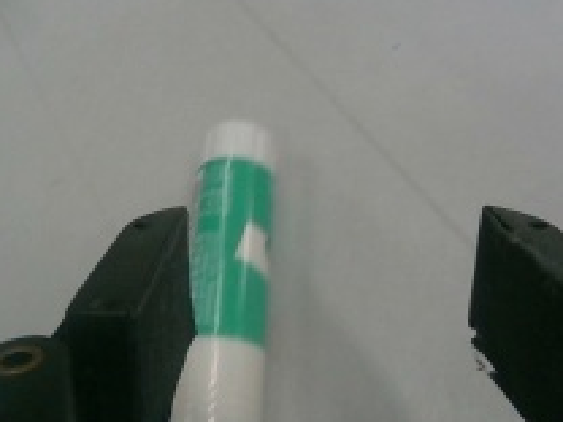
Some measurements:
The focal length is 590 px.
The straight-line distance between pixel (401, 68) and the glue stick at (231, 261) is 10.6 cm.
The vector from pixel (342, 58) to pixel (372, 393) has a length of 12.7 cm.
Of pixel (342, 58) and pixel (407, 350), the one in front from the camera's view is pixel (407, 350).
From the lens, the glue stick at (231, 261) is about 16.1 cm away.
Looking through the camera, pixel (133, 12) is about 26.0 cm away.
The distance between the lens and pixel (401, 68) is 21.9 cm.
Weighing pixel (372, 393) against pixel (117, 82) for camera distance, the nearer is pixel (372, 393).
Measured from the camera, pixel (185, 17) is 25.3 cm away.
